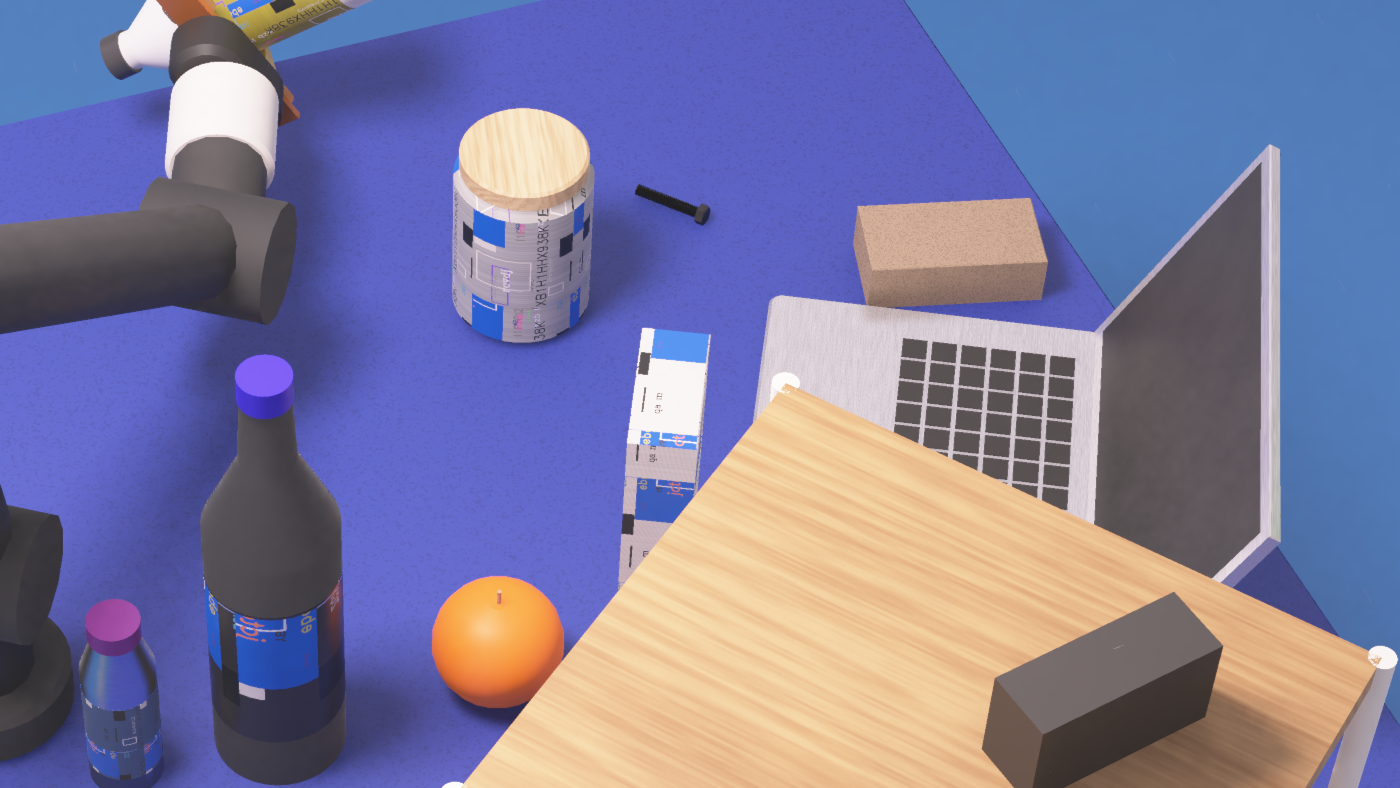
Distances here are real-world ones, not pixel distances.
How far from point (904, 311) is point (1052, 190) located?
1229 mm

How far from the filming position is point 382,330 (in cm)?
232.4

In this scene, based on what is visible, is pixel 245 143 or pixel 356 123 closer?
pixel 245 143

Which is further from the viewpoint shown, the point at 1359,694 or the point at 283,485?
the point at 283,485

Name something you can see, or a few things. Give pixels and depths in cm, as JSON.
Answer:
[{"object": "block", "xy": [1102, 696], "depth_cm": 131.4}, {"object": "box", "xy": [949, 253], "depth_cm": 235.0}]

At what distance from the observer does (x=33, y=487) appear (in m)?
2.217

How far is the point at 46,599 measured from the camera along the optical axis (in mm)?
2033

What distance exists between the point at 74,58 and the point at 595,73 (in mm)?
1229

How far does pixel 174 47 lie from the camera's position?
2.263m

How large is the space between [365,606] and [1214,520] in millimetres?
506

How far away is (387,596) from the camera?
7.132 feet

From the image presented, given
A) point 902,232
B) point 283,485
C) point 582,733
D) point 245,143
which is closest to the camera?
point 582,733

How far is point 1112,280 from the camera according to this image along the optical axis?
346.6cm

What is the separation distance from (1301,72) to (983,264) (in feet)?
4.691

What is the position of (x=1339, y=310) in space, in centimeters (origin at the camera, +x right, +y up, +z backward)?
(60.9, 8.0, -345.6)

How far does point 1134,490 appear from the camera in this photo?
2.183 m

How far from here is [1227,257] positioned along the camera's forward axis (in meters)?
2.199

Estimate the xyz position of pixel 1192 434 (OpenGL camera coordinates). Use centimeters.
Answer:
(29.0, -2.4, -214.0)
